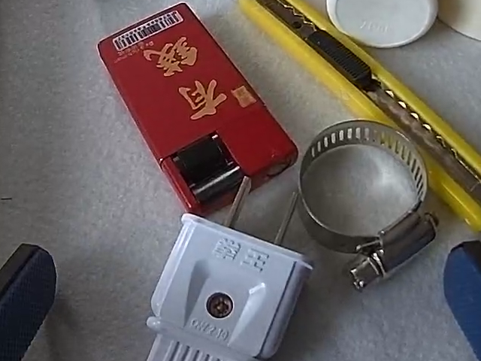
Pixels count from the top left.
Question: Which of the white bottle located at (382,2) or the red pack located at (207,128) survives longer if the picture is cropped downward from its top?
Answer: the red pack

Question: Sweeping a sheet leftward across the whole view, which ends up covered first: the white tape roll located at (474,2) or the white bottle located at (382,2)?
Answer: the white tape roll

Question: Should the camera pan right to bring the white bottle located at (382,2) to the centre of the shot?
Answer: yes

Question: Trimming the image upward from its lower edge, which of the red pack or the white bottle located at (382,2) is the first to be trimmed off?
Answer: the red pack

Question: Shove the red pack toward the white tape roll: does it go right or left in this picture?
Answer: right

